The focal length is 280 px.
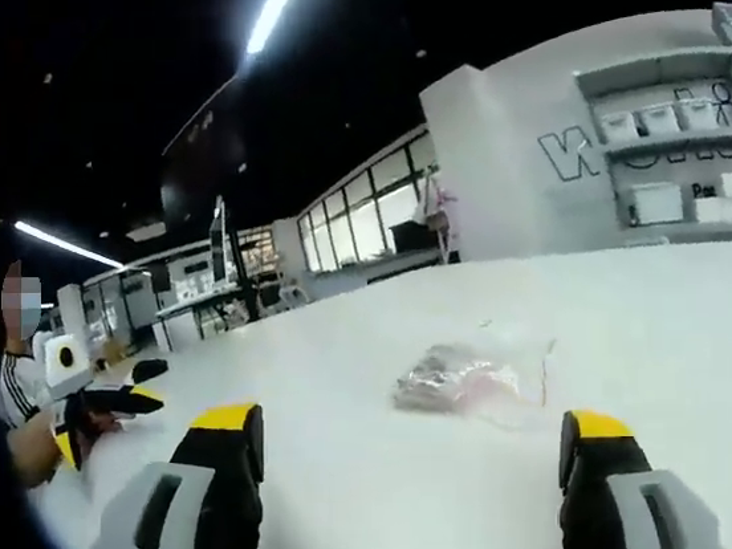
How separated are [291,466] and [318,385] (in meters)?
0.125

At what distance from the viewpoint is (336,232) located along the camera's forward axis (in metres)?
5.258

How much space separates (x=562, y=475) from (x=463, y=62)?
124.30 inches

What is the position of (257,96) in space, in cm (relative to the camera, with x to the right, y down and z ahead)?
(-112.8, -174.7, 222.0)

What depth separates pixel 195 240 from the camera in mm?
5402

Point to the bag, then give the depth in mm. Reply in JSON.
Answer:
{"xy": [456, 381], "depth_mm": 211}

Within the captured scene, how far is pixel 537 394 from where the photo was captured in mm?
153

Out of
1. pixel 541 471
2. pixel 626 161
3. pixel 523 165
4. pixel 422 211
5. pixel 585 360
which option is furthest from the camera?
pixel 422 211

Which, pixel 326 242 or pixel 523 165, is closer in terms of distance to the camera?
pixel 523 165

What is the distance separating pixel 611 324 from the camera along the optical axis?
0.197m

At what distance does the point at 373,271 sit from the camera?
2.599m

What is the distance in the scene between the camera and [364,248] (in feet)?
15.969

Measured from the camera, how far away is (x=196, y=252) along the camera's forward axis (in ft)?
17.327

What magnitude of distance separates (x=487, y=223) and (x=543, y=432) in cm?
261.4

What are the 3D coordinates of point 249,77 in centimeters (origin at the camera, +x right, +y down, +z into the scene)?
(-111.2, -175.7, 191.2)

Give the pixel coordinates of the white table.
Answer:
(706, 338)

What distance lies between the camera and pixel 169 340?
3.067 meters

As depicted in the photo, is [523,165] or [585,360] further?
[523,165]

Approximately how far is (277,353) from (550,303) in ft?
1.372
